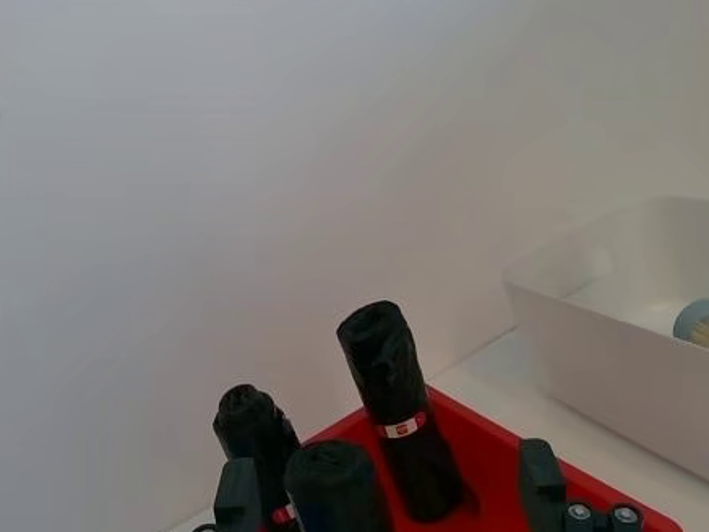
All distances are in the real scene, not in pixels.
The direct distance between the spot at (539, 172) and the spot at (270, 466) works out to 42.7 centimeters.
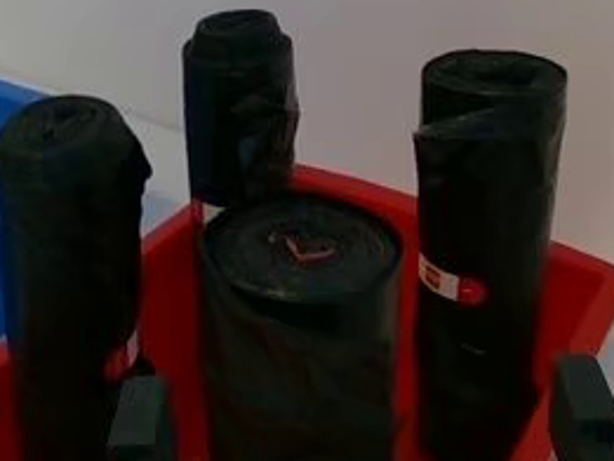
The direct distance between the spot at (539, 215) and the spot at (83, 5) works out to 39.6 centimeters.
